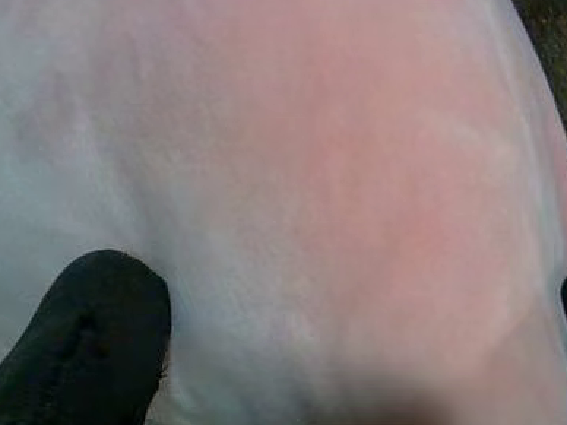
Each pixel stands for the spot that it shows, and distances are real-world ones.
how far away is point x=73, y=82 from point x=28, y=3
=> About 2.0 cm.
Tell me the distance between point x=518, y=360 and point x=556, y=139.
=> About 2.9 cm.
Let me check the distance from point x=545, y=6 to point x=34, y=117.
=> About 9.1 cm.
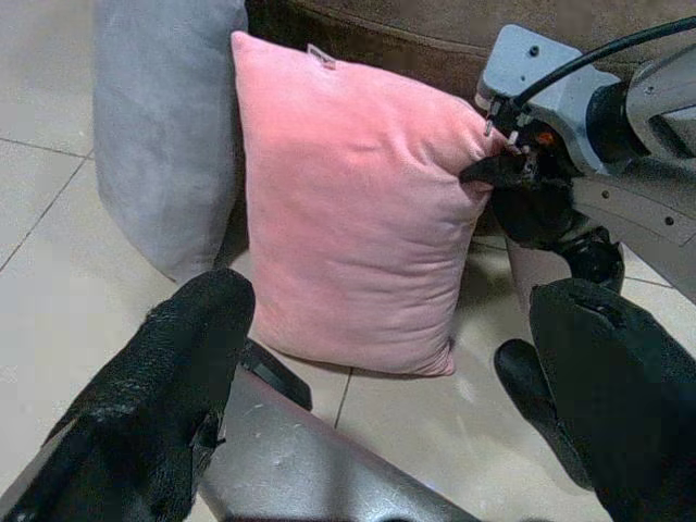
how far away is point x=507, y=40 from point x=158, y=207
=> About 43.7 cm.
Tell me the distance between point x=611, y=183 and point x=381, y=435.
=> About 41.8 cm.
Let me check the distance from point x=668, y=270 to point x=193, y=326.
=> About 33.4 cm.
